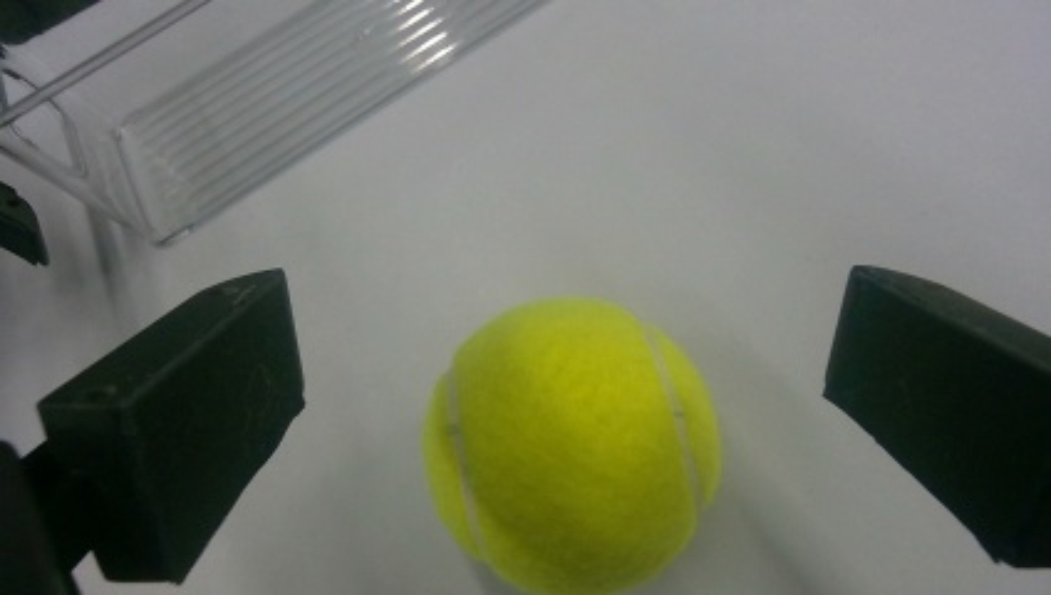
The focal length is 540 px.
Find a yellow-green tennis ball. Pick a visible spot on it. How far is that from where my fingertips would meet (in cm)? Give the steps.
Where the fingertips would meet: at (567, 328), depth ≈ 11.2 cm
Yellow-green tennis ball: at (571, 432), depth ≈ 9.7 cm
Ahead = object depth - fingertip depth = 9.7 - 11.2 = -1.5 cm
Right of the fingertips ≈ 0.0 cm
Down from the fingertips ≈ 1.8 cm
Straight-line distance = √(ahead² + right² + down²) = √((-1.5)² + 0.0² + 1.8²) = 2.3 cm
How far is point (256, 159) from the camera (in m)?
0.24
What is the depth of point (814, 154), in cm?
18.6
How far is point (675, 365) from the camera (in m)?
0.11
